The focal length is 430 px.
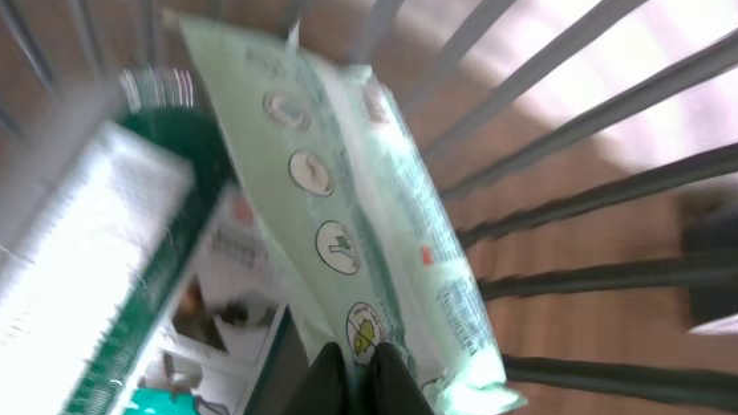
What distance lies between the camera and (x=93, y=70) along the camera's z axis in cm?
23.5

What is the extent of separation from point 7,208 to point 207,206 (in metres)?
0.10

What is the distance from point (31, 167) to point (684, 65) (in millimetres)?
296

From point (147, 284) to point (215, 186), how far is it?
0.219 feet

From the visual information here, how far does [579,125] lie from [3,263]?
0.28 m

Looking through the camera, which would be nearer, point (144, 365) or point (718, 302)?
point (144, 365)

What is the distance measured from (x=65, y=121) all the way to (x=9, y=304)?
100mm

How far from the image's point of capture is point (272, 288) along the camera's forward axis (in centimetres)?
24.2

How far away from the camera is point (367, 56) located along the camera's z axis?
0.695 ft

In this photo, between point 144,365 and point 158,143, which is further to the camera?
point 158,143

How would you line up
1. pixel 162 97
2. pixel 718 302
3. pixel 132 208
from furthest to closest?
pixel 718 302 > pixel 162 97 > pixel 132 208

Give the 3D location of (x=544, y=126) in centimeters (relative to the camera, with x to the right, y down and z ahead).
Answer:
(8.1, -3.7, 20.2)

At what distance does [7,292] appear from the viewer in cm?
20.0

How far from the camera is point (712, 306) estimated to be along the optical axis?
42.4 centimetres

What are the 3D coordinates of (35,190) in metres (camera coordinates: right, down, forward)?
(-0.176, -0.009, 0.218)

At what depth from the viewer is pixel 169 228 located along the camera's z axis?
9.28 inches

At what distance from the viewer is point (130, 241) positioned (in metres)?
0.23

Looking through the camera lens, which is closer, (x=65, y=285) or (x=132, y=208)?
(x=65, y=285)

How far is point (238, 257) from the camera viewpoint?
0.792 feet

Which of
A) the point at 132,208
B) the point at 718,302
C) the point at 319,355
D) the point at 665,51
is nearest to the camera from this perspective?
the point at 319,355

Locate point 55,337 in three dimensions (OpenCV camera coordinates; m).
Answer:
(-0.153, 0.063, 0.200)

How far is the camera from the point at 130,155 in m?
0.24

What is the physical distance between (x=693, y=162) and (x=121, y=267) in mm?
259
